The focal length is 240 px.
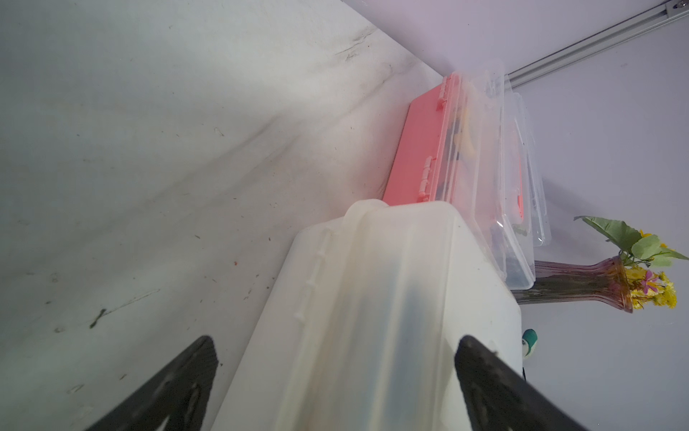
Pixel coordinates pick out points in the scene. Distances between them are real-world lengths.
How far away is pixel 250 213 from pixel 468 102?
299 mm

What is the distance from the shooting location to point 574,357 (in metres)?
0.608

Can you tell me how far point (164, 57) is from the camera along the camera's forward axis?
0.153m

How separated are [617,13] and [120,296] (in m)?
0.857

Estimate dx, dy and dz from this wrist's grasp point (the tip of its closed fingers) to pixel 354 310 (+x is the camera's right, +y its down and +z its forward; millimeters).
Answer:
(6, -8, 18)

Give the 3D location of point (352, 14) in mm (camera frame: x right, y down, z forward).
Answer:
(17, -241, 314)

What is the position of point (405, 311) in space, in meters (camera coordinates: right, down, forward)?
(0.028, 0.039, 0.102)

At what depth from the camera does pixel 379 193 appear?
0.992ft

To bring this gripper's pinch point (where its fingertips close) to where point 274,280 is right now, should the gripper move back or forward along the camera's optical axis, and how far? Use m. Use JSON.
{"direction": "forward", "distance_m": 0.091}

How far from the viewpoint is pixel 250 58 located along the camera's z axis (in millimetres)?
197

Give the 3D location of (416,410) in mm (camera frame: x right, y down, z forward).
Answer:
(28, 67, 86)

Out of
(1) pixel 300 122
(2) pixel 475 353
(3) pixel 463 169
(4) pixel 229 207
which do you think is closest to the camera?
(2) pixel 475 353

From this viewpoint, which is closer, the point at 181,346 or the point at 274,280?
the point at 181,346

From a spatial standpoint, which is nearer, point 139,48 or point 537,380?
point 139,48

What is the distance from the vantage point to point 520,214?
0.275m

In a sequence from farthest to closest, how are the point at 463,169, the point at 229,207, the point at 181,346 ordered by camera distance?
the point at 463,169 → the point at 229,207 → the point at 181,346

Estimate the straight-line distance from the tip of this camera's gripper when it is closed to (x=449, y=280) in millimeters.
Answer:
54

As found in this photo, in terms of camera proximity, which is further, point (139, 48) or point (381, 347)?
point (139, 48)

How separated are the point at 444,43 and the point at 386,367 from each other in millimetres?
532

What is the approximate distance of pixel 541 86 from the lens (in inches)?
23.85

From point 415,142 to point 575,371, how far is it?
73.7 cm

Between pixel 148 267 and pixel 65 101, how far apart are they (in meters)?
0.087

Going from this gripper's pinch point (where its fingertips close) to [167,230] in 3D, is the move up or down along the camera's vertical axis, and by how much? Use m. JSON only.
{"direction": "up", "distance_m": 0.040}

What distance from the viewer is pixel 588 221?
48.9 centimetres

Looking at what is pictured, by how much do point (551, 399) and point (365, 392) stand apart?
0.888 meters

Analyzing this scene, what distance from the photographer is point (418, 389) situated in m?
0.089

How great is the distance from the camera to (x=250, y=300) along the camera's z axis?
0.560 ft
